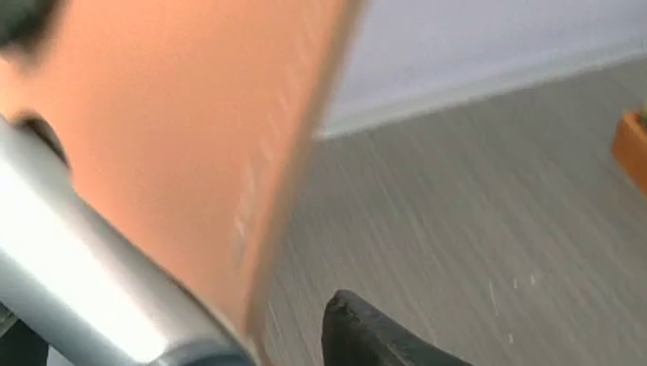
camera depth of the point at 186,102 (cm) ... 9
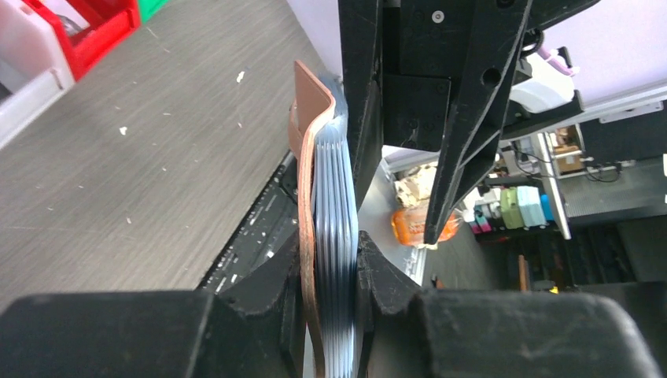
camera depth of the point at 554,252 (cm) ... 462
